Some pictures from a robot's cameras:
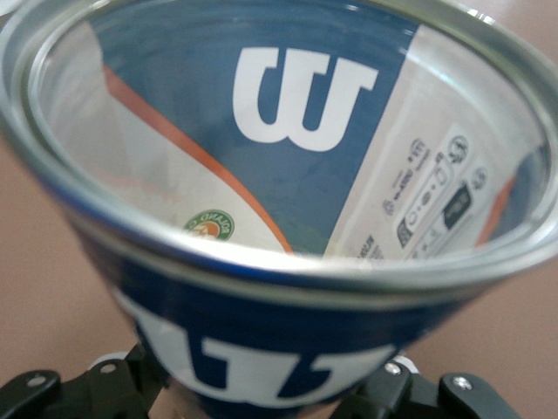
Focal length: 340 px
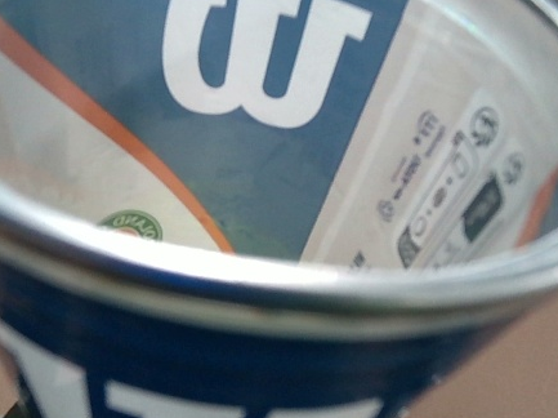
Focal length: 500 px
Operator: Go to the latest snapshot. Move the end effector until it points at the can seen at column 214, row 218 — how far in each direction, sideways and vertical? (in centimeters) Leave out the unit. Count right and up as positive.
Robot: (0.4, 5.6)
